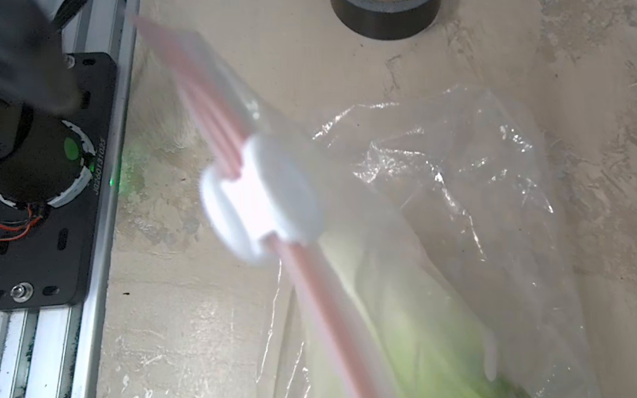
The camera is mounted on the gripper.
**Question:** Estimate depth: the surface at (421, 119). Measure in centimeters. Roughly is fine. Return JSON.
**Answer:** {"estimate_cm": 36}

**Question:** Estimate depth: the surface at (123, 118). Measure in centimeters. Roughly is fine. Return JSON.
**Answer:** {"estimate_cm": 39}

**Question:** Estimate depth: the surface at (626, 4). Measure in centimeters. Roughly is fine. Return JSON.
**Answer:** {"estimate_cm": 37}

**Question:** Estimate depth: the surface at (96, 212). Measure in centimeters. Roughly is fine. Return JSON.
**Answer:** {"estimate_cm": 37}

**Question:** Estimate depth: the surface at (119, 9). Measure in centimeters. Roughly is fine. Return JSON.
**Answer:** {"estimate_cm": 44}

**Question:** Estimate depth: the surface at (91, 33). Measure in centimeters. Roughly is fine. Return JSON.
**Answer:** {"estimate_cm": 43}

